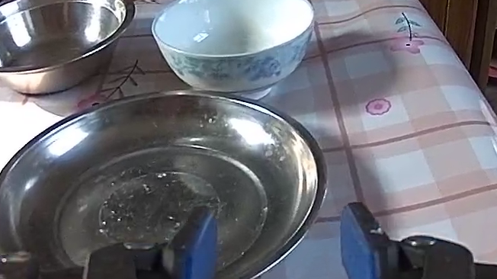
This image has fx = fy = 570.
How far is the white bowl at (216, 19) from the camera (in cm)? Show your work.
Actual span ≈ 12.7 cm
Opposite edges: (153, 31), (307, 44)
Apparent span = √((307 - 153)² + (44 - 31)²) = 155 px
Depth = focal length × actual span / apparent span = 570 × 12.7 / 155 = 46.7 cm
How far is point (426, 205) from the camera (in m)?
0.34
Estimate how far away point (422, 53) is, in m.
0.49
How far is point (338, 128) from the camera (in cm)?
42.2
